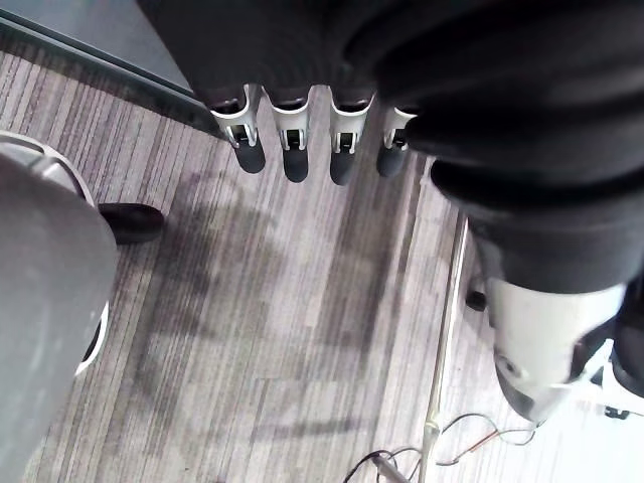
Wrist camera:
| pixel (83,94) to pixel (570,347) dist (millimeters) | 638 |
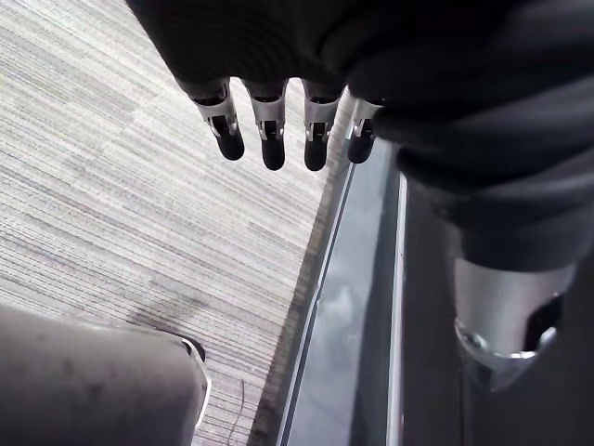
| pixel (221,316) to pixel (106,215) dist (millimeters) | 262 |
